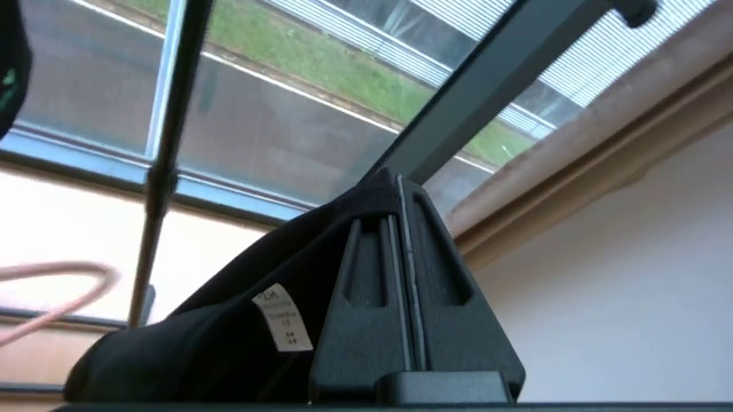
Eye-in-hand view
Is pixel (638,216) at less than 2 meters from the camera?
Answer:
Yes
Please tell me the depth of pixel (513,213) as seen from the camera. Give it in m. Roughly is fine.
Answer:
That's 1.04 meters.
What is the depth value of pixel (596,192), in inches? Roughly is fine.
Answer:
I'd say 36 inches.
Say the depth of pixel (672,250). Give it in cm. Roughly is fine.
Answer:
I'd say 81 centimeters.
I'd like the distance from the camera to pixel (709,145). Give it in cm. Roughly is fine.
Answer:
About 77 centimeters from the camera.
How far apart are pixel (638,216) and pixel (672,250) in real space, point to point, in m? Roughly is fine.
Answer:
I get 0.11 meters.
